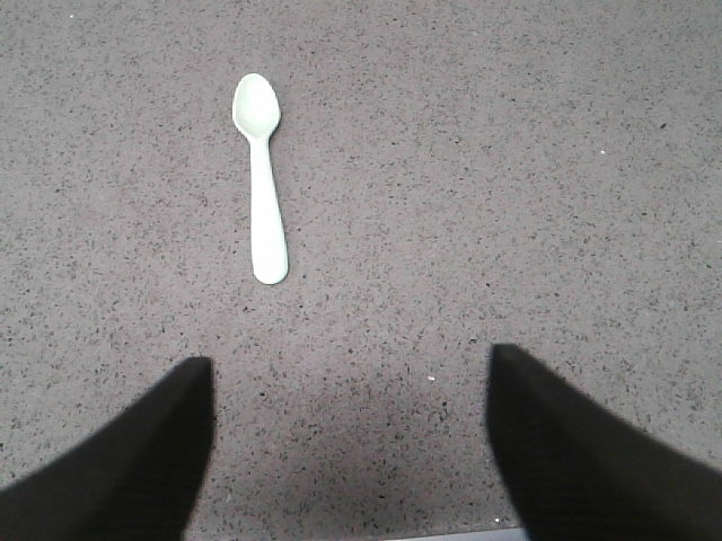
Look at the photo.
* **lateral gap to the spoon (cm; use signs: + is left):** 5.3
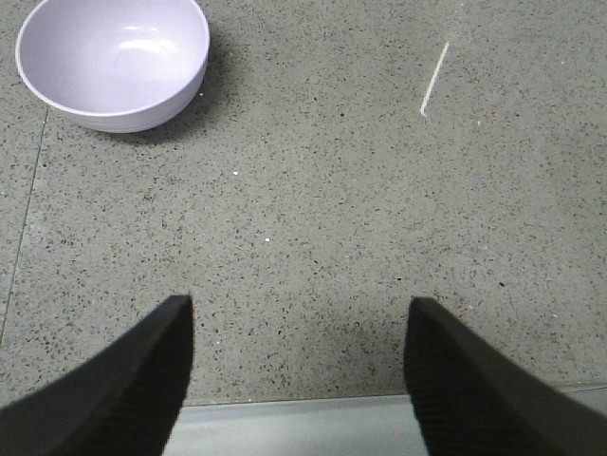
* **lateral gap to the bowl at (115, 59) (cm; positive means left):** 14.9
